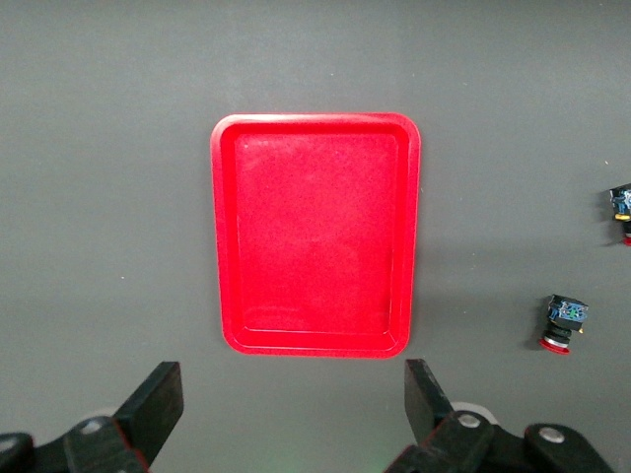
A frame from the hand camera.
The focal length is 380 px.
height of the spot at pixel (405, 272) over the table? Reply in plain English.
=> Measured up from the table, the spot at pixel (405, 272) is at 2.1 cm.
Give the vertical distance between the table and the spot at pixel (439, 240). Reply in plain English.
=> The spot at pixel (439, 240) is 0.0 cm above the table.
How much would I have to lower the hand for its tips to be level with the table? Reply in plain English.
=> To bring its tips level with the table, the hand must descend 37.1 cm.
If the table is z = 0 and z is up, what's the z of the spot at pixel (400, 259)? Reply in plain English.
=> The spot at pixel (400, 259) is 1.7 cm above the table.
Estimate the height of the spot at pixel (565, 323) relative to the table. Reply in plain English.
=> Relative to the table, the height of the spot at pixel (565, 323) is 2.6 cm.
